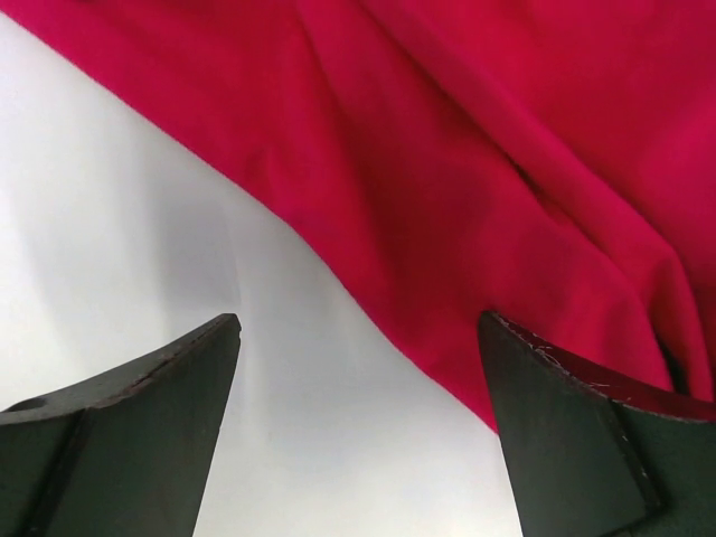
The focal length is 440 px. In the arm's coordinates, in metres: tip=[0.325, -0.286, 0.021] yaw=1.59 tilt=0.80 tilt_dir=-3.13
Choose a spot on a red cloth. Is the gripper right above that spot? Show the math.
Red cloth: pixel (508, 157)
Spot straight below the gripper: (356, 319)
Offset right in the image ≈ 0.046 m
Offset up in the image ≈ 0.052 m
Image right, in the arm's axes = (cos(yaw), sin(yaw)) = (cos(1.59), sin(1.59)) = (-0.019, 1.000)
Image up, in the arm's axes = (-sin(yaw), cos(yaw)) = (-1.000, -0.019)
Move = offset right · image right + offset up · image up = 0.046 · (-0.019, 1.000) + 0.052 · (-1.000, -0.019) = (-0.053, 0.045) m
Target = tip + move = (0.325, -0.286) + (-0.053, 0.045) = (0.272, -0.241) m
Length of the move = √((-0.053)² + 0.045²) = 0.070 m
Lined up (within 0.02 m)? 0.070 ≥ 0.02, so no
